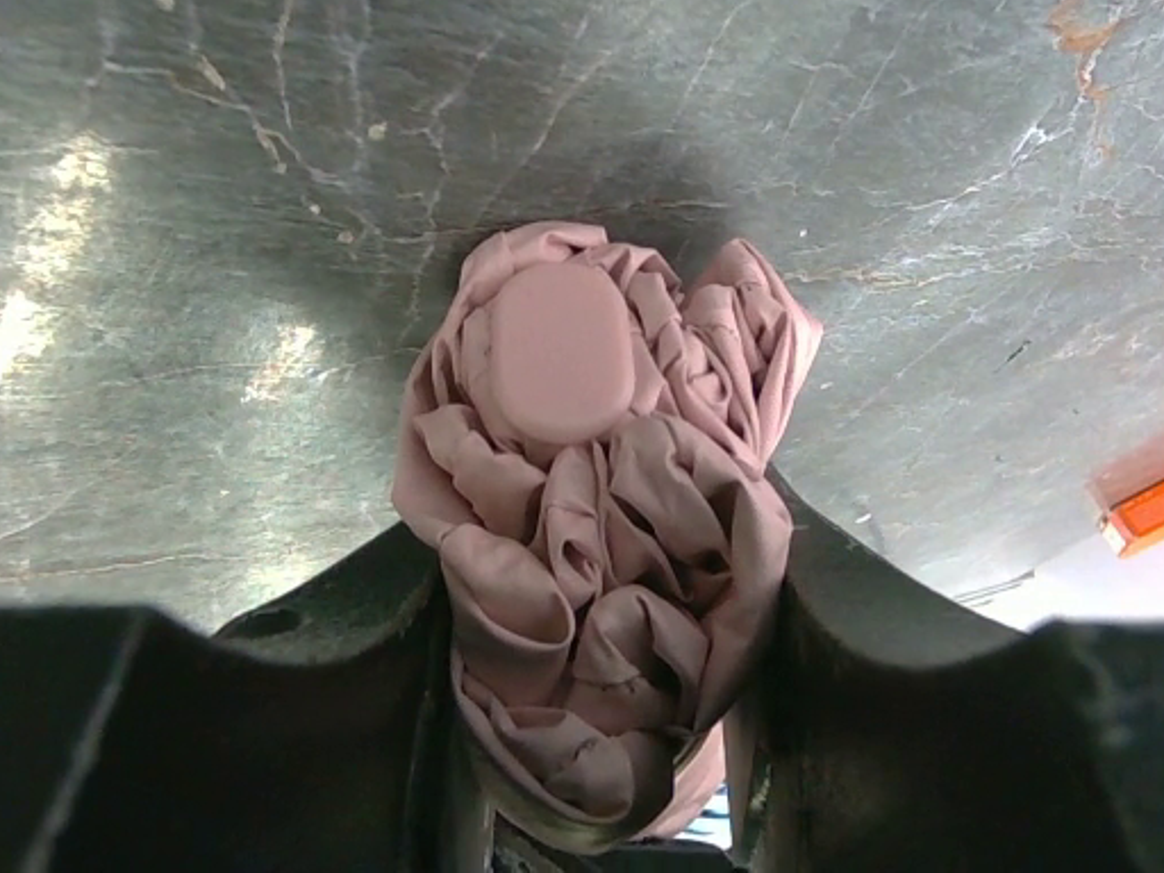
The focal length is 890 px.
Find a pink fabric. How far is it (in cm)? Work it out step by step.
Position in the image: (614, 564)
Edge pixels: (547, 802), (630, 247)
Size in pixels = √((630 - 547)² + (802 - 247)²) = 561 px
Actual size ≈ 6.0 cm
Depth = focal length × actual size / size in pixels = 890 × 6.0 / 561 = 9.5 cm
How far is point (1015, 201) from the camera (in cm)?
15.1
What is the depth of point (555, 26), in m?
0.083
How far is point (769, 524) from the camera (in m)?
0.092
